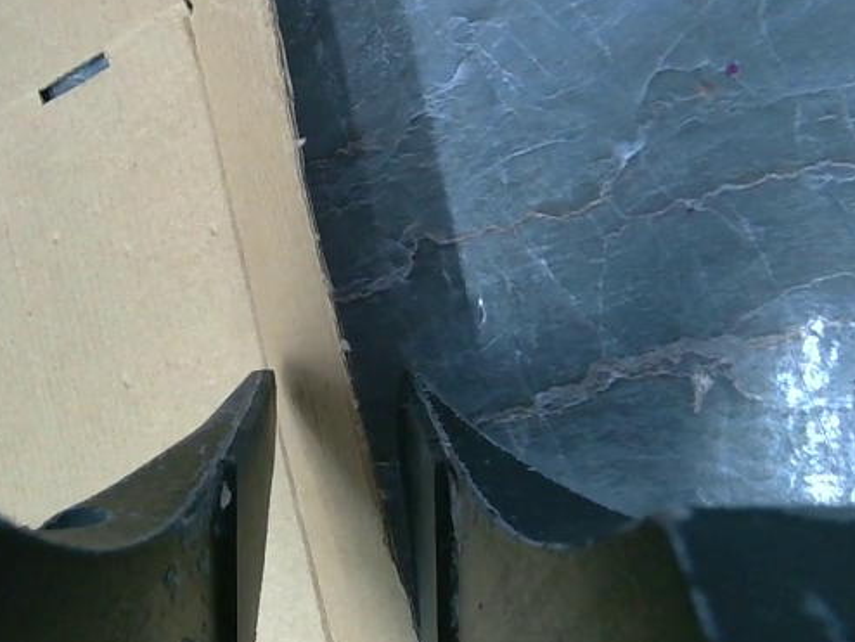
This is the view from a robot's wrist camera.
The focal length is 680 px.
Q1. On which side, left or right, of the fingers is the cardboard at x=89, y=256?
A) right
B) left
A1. B

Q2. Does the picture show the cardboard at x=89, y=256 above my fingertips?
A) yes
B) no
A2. A

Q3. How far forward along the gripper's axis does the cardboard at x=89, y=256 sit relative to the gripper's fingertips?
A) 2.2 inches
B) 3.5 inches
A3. A

